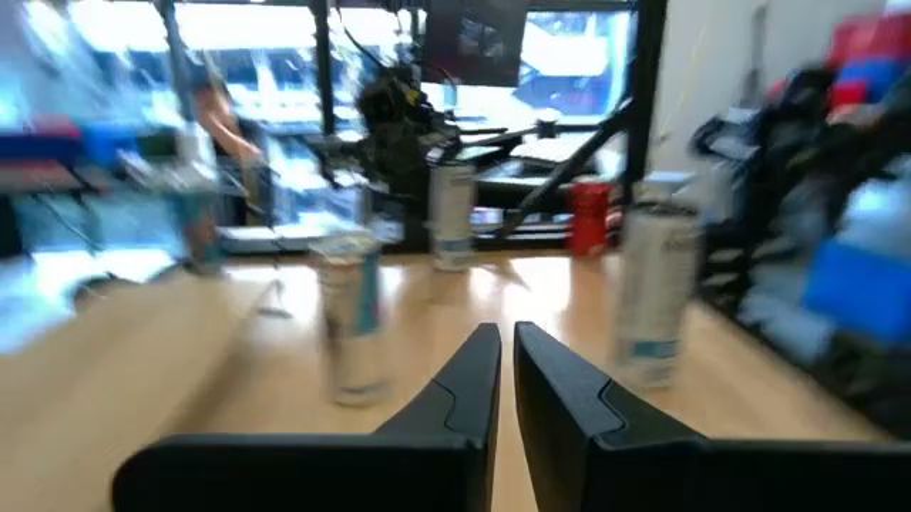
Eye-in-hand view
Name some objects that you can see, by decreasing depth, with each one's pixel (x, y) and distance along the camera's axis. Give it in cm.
- red can: [591, 195], 69.3 cm
- white can: [661, 249], 35.5 cm
- white can: [349, 265], 34.3 cm

